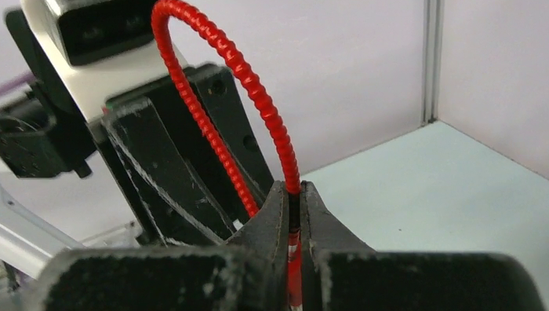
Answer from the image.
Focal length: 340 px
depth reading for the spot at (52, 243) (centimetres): 43
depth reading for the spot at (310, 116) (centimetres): 80
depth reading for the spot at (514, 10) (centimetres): 58
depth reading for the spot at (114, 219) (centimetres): 77
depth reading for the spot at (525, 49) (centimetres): 59
